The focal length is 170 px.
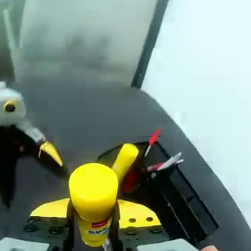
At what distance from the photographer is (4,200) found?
217 mm

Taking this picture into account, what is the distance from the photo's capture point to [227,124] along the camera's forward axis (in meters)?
0.501

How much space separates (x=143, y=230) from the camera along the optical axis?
71 mm

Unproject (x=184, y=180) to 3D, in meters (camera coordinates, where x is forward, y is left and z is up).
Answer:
(0.285, -0.112, -0.099)

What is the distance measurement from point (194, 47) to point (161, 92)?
31.0 centimetres

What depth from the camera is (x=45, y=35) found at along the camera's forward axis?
74.0 centimetres

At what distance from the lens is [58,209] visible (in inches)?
3.24

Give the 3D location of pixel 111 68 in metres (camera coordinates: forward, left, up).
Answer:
(0.980, 0.080, 0.348)

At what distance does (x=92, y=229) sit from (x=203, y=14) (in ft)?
2.670

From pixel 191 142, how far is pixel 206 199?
28.8 cm

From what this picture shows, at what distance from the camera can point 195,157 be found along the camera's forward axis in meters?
0.563

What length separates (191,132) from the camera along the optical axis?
0.659 meters

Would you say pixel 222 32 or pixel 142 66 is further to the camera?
pixel 142 66

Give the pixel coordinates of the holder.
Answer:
[177,192]

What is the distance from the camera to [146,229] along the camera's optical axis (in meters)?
0.072

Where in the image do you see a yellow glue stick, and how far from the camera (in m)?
[93, 187], 0.092 m

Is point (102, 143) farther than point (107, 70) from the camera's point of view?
No

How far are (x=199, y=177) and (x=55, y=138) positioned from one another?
0.447 metres

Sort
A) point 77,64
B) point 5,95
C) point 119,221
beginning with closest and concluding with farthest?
point 119,221 → point 5,95 → point 77,64
